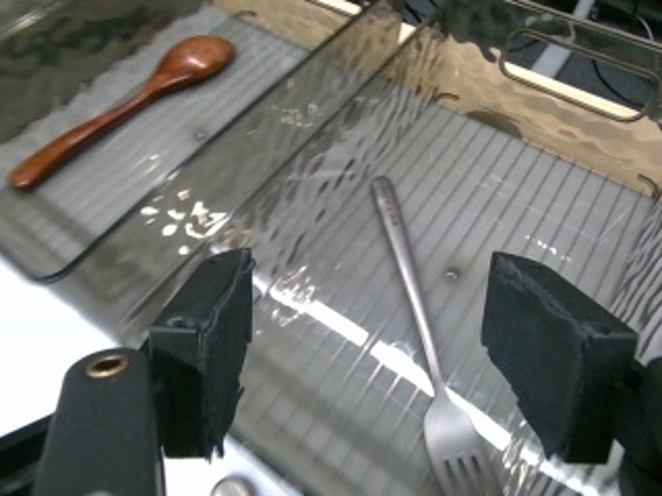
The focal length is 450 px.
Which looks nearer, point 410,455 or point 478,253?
point 410,455

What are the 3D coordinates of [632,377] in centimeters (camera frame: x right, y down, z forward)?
(4.7, 2.0, 7.0)

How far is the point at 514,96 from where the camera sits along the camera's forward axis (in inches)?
11.04

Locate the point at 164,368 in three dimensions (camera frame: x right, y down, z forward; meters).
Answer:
(-0.026, 0.019, 0.069)

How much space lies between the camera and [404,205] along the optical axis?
266mm

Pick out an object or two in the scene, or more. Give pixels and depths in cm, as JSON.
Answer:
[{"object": "metal fork", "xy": [414, 311], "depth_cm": 22.8}, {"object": "wooden spoon", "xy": [193, 58], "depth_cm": 32.0}]

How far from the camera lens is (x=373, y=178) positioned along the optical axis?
274 mm

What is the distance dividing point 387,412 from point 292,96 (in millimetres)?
161

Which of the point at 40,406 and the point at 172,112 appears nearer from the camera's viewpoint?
the point at 40,406

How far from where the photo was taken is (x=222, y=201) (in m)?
0.223

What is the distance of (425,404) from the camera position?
0.683 ft

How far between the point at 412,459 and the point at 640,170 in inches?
8.24

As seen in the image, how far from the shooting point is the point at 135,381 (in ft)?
0.202

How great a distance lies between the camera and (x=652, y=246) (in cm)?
21.9

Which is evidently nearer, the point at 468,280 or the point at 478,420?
the point at 478,420

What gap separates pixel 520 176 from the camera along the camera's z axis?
27.5 centimetres

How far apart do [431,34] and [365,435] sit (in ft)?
0.726

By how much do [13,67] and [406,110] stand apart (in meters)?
0.251
